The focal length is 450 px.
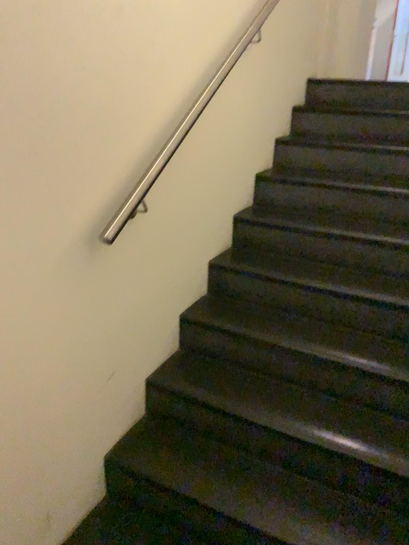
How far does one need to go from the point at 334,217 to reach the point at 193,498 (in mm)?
1385

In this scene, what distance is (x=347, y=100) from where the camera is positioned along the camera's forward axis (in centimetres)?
279

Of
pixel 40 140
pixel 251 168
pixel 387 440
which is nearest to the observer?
pixel 40 140

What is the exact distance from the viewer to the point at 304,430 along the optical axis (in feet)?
5.11

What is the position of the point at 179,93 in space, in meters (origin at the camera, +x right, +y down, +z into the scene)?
(-0.09, -0.61, 1.58)

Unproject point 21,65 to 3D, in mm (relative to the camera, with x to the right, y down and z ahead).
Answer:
(-404, -445, 1003)

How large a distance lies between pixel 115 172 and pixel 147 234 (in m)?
0.29

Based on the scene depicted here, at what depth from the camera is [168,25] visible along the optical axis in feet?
4.74

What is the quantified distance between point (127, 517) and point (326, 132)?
219cm

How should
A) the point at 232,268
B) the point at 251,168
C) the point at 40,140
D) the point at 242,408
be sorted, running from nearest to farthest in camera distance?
the point at 40,140 < the point at 242,408 < the point at 232,268 < the point at 251,168

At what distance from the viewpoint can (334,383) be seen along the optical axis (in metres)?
1.74

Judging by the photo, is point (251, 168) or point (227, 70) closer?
point (227, 70)

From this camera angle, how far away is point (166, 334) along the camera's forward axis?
1.89 m

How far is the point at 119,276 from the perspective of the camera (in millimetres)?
1488

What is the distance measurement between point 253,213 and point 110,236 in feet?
3.84

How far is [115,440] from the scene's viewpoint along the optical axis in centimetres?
170

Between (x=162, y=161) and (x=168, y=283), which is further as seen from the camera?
(x=168, y=283)

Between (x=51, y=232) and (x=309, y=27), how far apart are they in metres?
2.32

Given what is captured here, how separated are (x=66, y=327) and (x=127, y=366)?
42 cm

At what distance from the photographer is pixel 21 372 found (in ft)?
3.88

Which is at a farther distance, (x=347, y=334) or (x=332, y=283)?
(x=332, y=283)

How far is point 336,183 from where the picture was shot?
7.71 feet

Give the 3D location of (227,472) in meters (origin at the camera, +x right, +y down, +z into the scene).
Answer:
(0.08, 0.71, 1.56)
